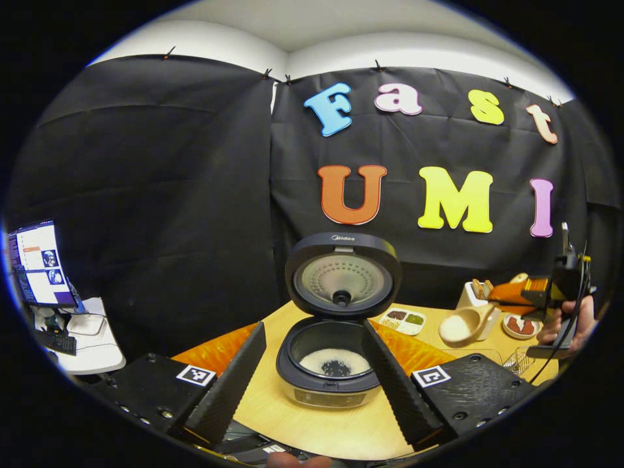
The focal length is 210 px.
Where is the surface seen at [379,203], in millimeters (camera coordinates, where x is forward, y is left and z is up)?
(849, -289, 152)

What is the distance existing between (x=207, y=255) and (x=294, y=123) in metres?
0.85

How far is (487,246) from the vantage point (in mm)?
641

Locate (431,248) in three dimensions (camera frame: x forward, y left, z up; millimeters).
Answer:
(748, -492, -68)

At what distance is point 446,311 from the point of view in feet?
2.03

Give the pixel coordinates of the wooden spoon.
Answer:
[459, 325]

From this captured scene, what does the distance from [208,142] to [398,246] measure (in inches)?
37.55

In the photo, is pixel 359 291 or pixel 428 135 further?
pixel 428 135

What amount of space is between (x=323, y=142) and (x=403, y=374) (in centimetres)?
102.3

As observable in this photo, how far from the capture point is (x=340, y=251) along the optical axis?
322 millimetres

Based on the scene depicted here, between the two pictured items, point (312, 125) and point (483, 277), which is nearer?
point (483, 277)

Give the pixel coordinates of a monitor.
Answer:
(40, 262)

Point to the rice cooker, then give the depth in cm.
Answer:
[329, 389], 24.1 cm

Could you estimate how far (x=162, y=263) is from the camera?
2.160ft

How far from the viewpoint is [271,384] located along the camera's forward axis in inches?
13.76

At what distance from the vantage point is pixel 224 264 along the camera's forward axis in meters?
0.88

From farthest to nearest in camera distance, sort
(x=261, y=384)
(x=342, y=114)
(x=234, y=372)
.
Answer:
(x=342, y=114), (x=261, y=384), (x=234, y=372)

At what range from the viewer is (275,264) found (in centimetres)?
111.7

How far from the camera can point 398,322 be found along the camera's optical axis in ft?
1.95

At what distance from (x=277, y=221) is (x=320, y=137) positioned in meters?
0.54
